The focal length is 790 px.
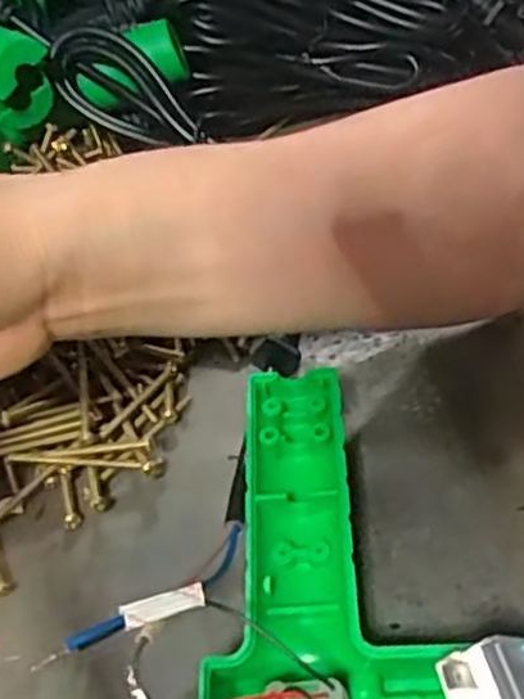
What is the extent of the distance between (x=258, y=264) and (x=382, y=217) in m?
0.044

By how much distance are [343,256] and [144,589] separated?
132mm

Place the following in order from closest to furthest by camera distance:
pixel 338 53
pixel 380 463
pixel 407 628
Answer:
pixel 407 628
pixel 380 463
pixel 338 53

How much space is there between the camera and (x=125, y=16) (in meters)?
0.447

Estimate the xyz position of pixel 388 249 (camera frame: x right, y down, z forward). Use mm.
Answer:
(41, -32, 255)

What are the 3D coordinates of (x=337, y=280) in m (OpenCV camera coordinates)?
(0.024, -0.022, 0.254)

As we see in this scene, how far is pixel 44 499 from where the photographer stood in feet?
1.013

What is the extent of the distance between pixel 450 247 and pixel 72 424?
0.529ft

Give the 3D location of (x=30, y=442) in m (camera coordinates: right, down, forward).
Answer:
(-0.090, 0.036, 0.316)

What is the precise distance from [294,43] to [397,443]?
243 mm

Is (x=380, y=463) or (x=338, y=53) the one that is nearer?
(x=380, y=463)

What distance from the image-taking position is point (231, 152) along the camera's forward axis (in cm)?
23.9

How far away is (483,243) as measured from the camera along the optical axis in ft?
0.878

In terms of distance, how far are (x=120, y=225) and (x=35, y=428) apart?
130 millimetres

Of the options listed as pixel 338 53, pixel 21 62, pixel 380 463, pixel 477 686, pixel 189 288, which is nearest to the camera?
pixel 477 686

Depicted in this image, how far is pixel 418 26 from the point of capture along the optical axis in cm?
42.8

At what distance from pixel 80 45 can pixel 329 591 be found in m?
0.285

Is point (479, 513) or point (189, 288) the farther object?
point (479, 513)

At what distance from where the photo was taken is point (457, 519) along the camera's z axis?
281 mm

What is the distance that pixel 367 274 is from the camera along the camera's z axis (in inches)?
10.14

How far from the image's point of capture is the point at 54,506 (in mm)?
306

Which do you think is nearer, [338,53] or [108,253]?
[108,253]

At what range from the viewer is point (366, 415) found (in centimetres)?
31.8
